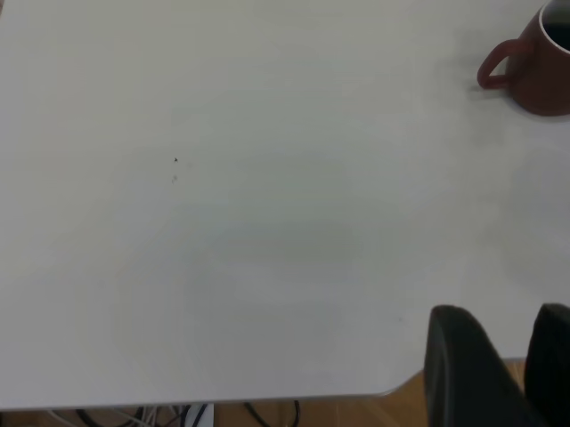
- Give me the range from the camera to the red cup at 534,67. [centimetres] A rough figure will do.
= 52
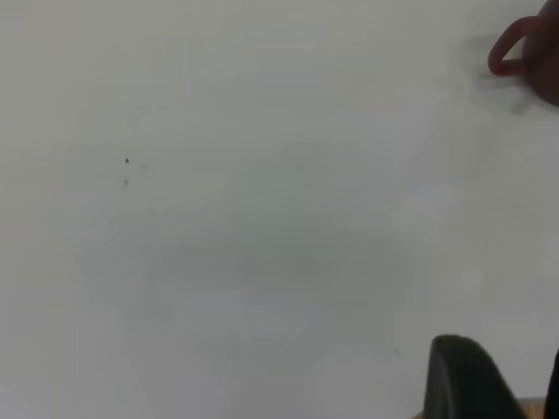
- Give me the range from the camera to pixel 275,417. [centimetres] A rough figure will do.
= 45
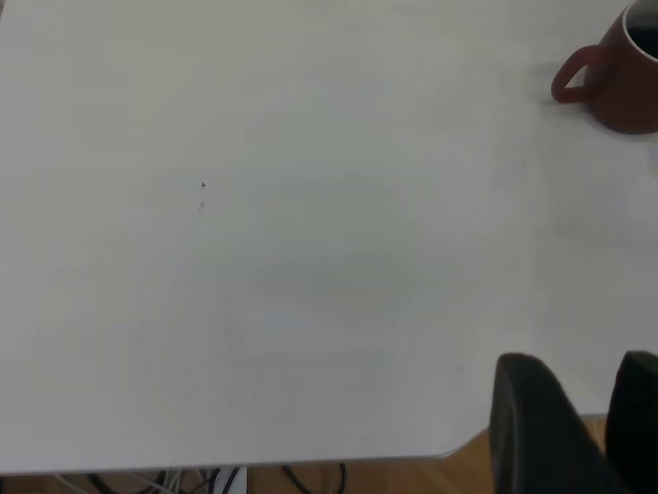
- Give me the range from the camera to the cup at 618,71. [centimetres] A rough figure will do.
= 51
